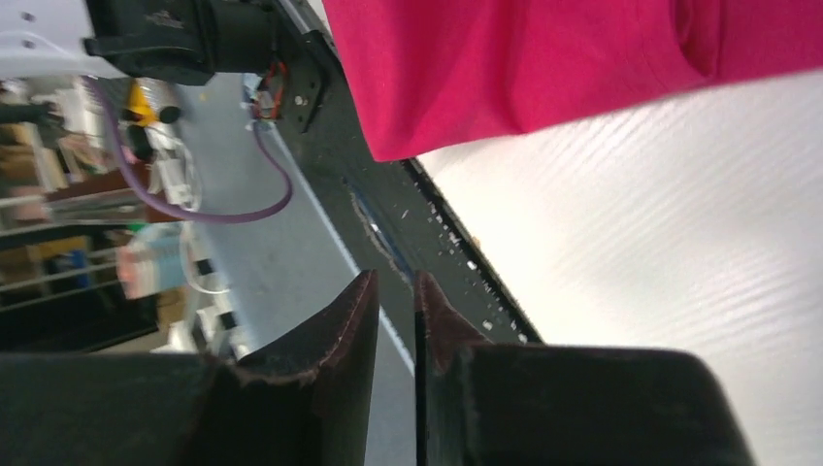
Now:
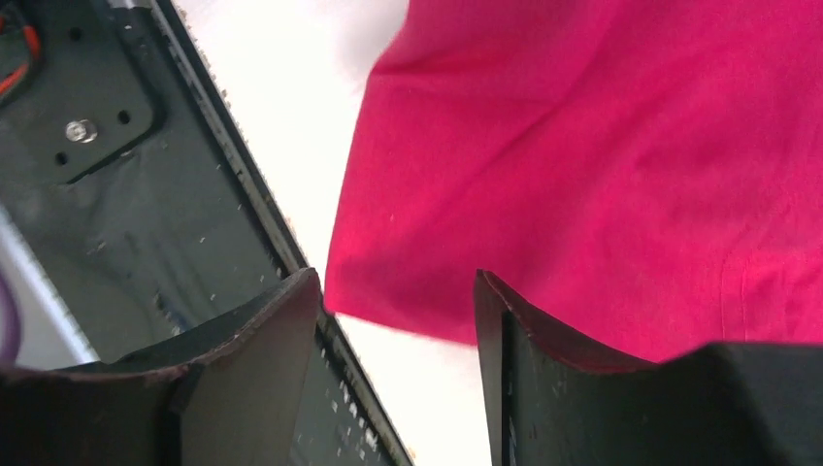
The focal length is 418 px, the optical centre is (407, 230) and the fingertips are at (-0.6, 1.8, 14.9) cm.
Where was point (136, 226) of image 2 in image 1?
[329, 142]
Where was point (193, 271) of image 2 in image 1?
[355, 158]
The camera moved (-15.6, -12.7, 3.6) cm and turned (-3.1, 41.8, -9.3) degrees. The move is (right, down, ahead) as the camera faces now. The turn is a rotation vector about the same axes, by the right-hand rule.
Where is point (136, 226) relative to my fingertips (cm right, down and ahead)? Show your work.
Same point in image 1: (329, 142)
Lens distortion: small
With the camera's turn undone = (329, 142) rotated by (3.1, -41.8, 9.3) degrees = (-105, 3)
Disparity in x = -105 − 136 = -241 px
Pixels from centre = -105 − 407 = -512 px
Depth = (focal length × move right − pixels from centre × move ahead) / disparity = (418 × (-15.6) − (-512) × 3.6) / (-241) = (-6520.8 − (-1843.2)) / (-241) = -4677.6 / (-241) = 19.4 cm
Right of the camera = (x − centre x) × depth / focal length = (136 − 407) × 19.4 / 418 = -12.6 cm
Down from the camera = (y − centre y) × depth / focal length = (226 − 230) × 19.4 / 418 = -0.2 cm
From the fingertips = (right, down, depth) − fingertips = (-12.6, -0.2, 19.4) − (-0.6, 1.8, 14.9) = (-12.0, -2.0, 4.5) cm
Is that point where the fingertips would close? no
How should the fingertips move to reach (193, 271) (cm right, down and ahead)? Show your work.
Same point in image 1: (355, 158)
Lens distortion: small
With the camera's turn undone = (355, 158) rotated by (3.1, -41.8, 9.3) degrees = (-48, 46)
Disparity in x = -48 − 193 = -241 px
Pixels from centre = -48 − 407 = -455 px
Depth = (focal length × move right − pixels from centre × move ahead) / disparity = (418 × (-15.6) − (-455) × 3.6) / (-241) = (-6520.8 − (-1638)) / (-241) = -4882.8 / (-241) = 20.3 cm
Right of the camera = (x − centre x) × depth / focal length = (193 − 407) × 20.3 / 418 = -10.4 cm
Down from the camera = (y − centre y) × depth / focal length = (271 − 230) × 20.3 / 418 = 2.0 cm
From the fingertips = (right, down, depth) − fingertips = (-10.4, 2.0, 20.3) − (-0.6, 1.8, 14.9) = (-9.8, 0.2, 5.4) cm
Is that point where the fingertips would close? no
